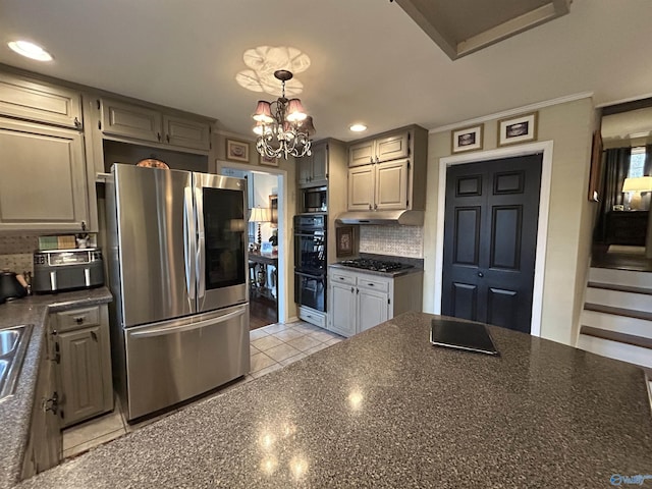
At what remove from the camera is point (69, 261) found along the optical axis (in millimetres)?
2080

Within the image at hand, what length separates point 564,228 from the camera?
7.91ft

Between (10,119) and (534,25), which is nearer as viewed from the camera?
(534,25)

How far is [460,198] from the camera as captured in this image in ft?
9.91

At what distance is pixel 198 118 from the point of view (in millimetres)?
2678

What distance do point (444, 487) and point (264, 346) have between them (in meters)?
2.91

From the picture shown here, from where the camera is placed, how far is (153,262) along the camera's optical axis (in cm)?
197

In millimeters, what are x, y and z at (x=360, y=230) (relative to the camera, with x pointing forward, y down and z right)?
(3979, -189, 468)

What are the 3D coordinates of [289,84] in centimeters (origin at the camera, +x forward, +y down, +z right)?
(207, -114, -26)

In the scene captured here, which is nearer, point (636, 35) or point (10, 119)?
point (636, 35)

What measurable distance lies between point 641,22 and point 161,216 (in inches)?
114

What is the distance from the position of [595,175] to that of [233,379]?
3.67 metres

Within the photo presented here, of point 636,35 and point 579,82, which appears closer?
point 636,35

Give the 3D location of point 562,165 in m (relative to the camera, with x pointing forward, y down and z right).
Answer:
(2.39, -0.65, 1.96)

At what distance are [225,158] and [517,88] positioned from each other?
272cm

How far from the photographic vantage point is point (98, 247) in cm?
235

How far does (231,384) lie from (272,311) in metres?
1.97

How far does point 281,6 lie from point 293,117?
20.6 inches

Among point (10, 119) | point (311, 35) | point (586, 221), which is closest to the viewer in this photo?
point (311, 35)

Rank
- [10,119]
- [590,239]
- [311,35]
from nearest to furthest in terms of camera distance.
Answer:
[311,35], [10,119], [590,239]

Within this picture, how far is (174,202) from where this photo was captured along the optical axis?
2020mm

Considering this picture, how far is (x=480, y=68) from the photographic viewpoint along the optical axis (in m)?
1.89

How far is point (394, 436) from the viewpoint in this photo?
728 mm
